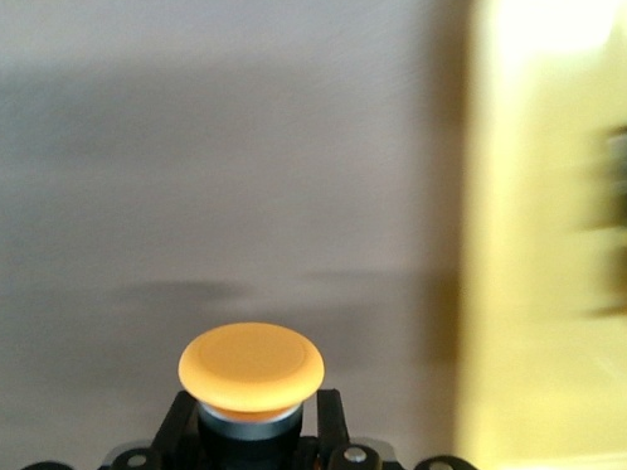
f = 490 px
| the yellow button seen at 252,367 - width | 1.5 inches |
